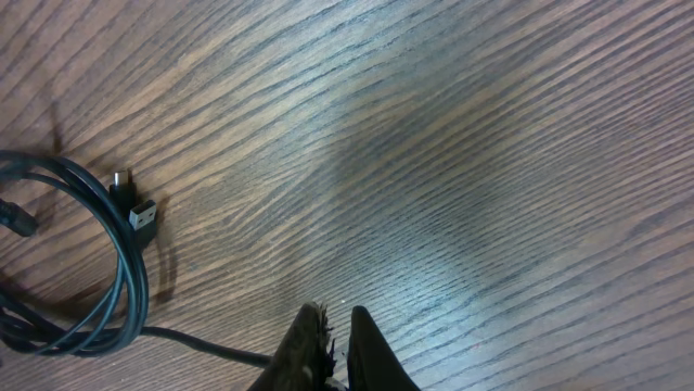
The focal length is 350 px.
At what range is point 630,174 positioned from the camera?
15.0cm

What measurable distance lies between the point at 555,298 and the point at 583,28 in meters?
0.122

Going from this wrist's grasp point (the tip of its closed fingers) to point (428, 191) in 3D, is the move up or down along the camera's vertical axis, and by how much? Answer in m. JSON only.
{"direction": "up", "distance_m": 0.036}

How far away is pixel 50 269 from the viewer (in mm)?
205

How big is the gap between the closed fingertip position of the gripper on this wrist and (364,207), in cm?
8.1

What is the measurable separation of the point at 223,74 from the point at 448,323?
0.542ft

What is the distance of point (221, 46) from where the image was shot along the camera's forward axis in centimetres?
15.6

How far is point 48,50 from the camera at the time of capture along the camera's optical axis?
0.166 meters

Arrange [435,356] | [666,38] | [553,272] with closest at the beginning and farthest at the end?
[666,38]
[553,272]
[435,356]

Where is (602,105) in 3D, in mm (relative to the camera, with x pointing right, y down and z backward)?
(107, -36, -144)

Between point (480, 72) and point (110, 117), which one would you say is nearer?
point (480, 72)

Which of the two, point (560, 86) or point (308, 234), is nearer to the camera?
point (560, 86)

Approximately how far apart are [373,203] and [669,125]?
12.6 centimetres

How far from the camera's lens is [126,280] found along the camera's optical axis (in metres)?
0.185

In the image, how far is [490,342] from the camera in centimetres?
18.3

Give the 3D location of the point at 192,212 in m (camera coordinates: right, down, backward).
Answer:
(-0.079, 0.010, -0.182)

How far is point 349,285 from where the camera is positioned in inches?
7.23

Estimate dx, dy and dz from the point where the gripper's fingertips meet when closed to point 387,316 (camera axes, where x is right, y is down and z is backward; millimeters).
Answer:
(23, 30, -92)

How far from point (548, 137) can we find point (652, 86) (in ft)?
0.137

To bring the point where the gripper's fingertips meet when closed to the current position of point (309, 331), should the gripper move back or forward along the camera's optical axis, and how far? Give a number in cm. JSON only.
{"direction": "back", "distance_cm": 1.9}

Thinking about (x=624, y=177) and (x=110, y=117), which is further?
(x=110, y=117)

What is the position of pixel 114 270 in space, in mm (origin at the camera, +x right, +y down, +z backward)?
(-131, 44, -200)

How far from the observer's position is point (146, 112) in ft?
0.555

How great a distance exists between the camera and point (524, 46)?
0.141 metres

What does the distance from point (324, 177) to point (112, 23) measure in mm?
120

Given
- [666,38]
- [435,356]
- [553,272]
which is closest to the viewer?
[666,38]

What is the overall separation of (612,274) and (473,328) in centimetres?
7.0
